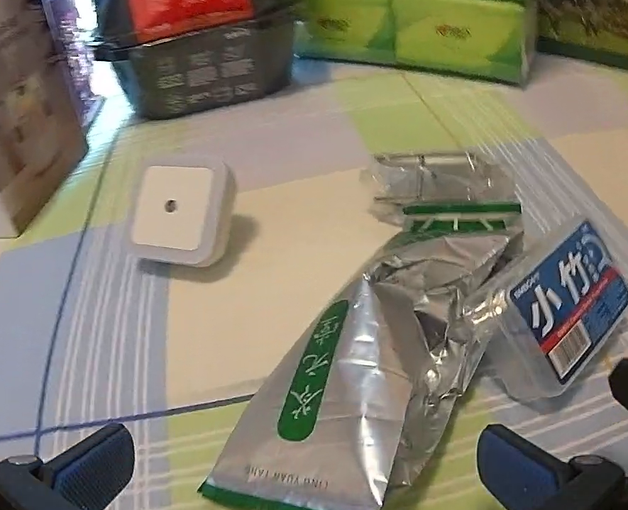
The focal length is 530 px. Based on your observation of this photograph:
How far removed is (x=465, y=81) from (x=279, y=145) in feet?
0.670

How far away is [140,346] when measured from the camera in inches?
10.70

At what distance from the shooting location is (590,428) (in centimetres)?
20.5

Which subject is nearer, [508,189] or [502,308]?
[502,308]

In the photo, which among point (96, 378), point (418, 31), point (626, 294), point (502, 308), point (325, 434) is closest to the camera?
point (325, 434)

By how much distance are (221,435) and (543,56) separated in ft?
1.739

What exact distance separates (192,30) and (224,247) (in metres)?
0.230

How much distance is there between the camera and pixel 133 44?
16.60 inches

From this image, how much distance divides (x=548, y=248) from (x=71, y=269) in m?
0.289

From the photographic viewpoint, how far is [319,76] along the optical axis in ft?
1.726

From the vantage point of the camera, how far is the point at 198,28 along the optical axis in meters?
0.427

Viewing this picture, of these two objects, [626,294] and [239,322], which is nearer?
[626,294]

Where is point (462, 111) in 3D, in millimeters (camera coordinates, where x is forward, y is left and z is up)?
(439, -128, 126)

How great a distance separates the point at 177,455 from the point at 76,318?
122 mm

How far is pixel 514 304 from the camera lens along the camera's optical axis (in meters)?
0.204

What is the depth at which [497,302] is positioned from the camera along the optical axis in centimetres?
21.1

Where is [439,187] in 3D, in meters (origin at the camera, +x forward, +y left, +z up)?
(0.293, -0.071, 0.039)

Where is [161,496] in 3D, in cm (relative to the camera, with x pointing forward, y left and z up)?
(20.4, 6.6, -10.2)

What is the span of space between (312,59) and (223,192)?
1.083ft

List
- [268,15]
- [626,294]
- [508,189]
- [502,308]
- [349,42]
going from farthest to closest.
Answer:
1. [349,42]
2. [268,15]
3. [508,189]
4. [626,294]
5. [502,308]

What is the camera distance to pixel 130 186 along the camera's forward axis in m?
0.401

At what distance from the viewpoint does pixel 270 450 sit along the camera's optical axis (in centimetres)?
19.6
